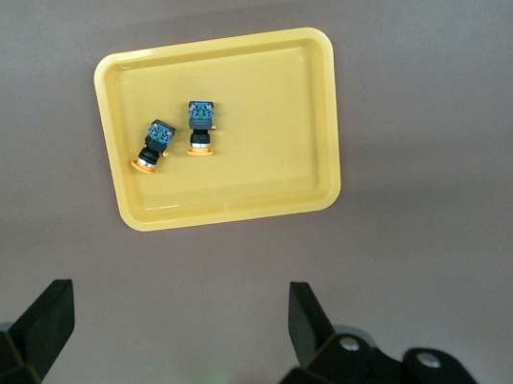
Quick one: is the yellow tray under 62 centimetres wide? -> yes
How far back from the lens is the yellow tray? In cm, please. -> 51.0 centimetres
